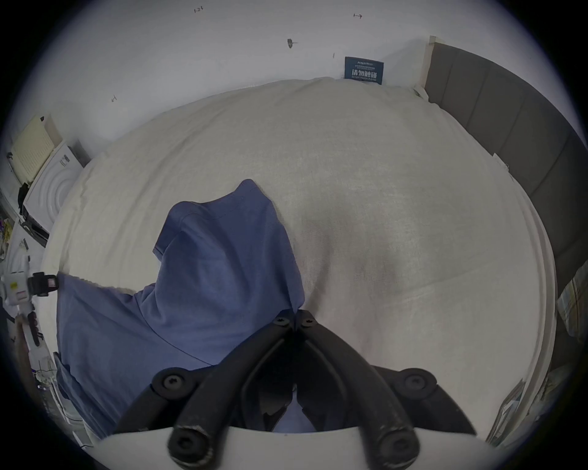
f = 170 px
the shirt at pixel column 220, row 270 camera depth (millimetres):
144
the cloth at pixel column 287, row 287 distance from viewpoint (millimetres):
137
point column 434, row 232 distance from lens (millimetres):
149
